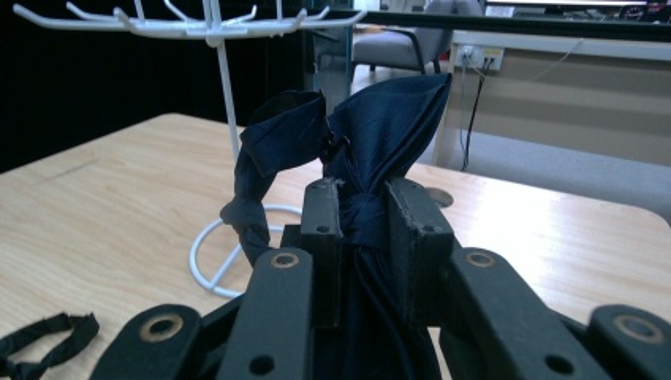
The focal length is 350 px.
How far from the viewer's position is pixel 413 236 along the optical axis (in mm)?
74

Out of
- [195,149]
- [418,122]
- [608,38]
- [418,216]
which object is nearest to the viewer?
[418,216]

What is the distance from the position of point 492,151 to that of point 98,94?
199.0cm

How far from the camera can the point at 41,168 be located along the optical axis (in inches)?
19.24

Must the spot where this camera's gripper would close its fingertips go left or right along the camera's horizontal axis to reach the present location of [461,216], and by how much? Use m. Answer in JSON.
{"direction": "right", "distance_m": 0.136}

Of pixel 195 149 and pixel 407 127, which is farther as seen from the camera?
pixel 195 149

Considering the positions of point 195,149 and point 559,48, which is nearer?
point 195,149

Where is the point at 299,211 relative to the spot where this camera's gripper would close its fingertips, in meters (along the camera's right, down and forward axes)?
(-0.048, 0.018, 0.277)

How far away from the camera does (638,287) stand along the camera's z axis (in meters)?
0.305

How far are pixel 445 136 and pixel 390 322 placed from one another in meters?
1.567

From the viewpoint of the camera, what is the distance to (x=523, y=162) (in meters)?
1.965

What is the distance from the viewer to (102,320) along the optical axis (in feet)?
0.892

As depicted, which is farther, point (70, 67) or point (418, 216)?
point (70, 67)

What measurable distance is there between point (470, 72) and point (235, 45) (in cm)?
95.2

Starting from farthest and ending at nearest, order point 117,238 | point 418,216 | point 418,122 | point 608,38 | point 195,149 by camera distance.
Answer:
point 608,38 > point 195,149 > point 117,238 > point 418,122 > point 418,216

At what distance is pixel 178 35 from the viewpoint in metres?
0.198

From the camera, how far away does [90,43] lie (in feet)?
3.537

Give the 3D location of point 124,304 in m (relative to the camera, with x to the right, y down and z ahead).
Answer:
(-0.175, 0.096, 0.285)

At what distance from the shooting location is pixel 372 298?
0.085 metres

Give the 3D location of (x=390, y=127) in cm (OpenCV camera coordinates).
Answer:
(1.7, -1.9, 10.8)

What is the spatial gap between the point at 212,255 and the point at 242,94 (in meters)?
1.290

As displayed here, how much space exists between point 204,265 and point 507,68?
134.3cm

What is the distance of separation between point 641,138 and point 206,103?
1715 mm

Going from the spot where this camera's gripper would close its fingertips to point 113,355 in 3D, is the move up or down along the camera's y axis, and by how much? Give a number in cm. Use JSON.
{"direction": "down", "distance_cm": 1.8}

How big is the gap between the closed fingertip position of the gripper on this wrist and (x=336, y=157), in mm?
19

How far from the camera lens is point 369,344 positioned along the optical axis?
85 millimetres

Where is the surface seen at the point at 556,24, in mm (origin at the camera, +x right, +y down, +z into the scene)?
(583, -434, 898)
